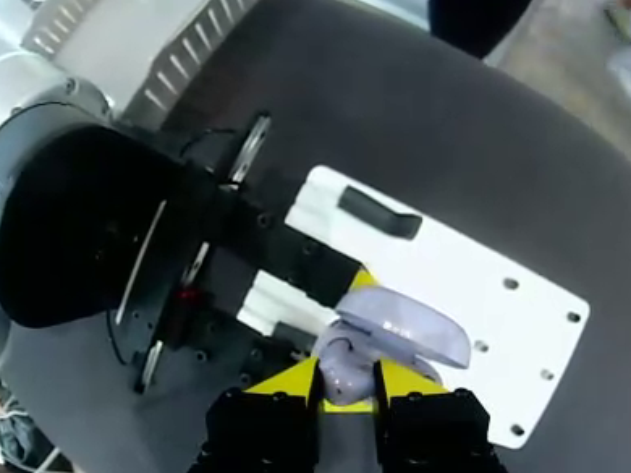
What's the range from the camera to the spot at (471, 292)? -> 26.1 centimeters
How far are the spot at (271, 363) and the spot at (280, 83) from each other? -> 26.6 centimeters
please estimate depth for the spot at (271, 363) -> 12.6 centimeters
